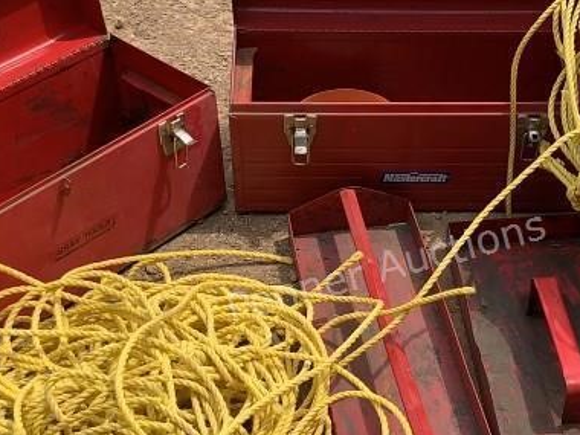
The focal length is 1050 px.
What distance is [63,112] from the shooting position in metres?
3.66

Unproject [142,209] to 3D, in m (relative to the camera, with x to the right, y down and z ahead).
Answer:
(-0.46, -0.02, 3.34)

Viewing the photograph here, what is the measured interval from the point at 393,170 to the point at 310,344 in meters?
0.82

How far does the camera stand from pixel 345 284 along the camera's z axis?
3312 mm

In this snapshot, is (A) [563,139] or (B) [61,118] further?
(B) [61,118]

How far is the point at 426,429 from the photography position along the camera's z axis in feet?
8.86

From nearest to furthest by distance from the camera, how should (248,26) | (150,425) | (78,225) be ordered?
1. (150,425)
2. (78,225)
3. (248,26)

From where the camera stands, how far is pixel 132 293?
295 cm

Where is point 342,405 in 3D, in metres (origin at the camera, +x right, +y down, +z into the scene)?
(0.15, 0.53, 2.91)

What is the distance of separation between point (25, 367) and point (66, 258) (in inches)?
17.1

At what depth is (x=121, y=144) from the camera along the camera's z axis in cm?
314

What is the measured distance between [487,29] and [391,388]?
4.92 ft

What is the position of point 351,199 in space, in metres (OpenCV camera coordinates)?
(0.20, -0.06, 3.33)

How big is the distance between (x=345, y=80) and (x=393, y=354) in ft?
4.57

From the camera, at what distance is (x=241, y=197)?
354 centimetres

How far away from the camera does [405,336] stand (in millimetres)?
3109

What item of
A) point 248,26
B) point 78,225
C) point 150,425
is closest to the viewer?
point 150,425

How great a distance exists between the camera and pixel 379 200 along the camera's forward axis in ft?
11.3

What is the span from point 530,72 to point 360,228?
1.08 m

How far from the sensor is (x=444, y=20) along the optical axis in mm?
3815

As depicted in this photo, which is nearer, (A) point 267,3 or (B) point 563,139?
(B) point 563,139

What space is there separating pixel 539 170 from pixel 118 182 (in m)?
1.32
